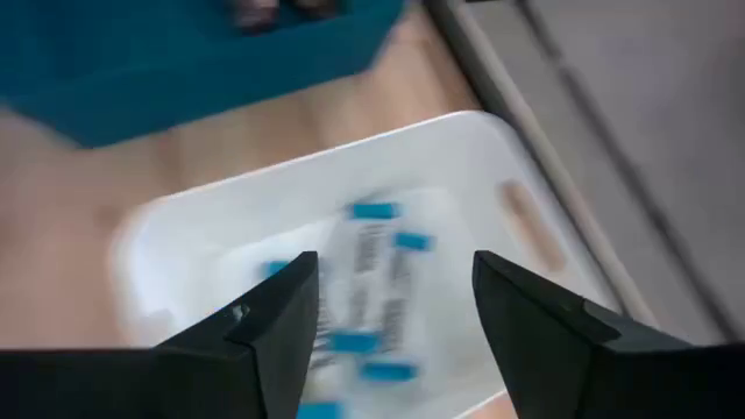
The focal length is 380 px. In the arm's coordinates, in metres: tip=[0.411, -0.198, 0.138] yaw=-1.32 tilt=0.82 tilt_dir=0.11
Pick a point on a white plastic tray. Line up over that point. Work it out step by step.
White plastic tray: at (200, 236)
Going straight down, the gripper lands at: (359, 332)
Error right in the picture ≈ -0.089 m
Error up in the picture ≈ 0.043 m
Picture right, in the arm's axes = (cos(yaw), sin(yaw)) = (cos(-1.32), sin(-1.32)) = (0.248, -0.969)
Picture up, in the arm's axes = (-sin(yaw), cos(yaw)) = (0.969, 0.248)
Move = error right × picture right + error up × picture up = -0.089 × (0.248, -0.969) + 0.043 × (0.969, 0.248) = (0.020, 0.097) m
Goal = tip + move = (0.411, -0.198) + (0.020, 0.097) = (0.431, -0.101) m
Distance to move = √(0.020² + 0.097²) = 0.099 m
Lined up already (within 0.02 m)? 0.099 ≥ 0.02, so no
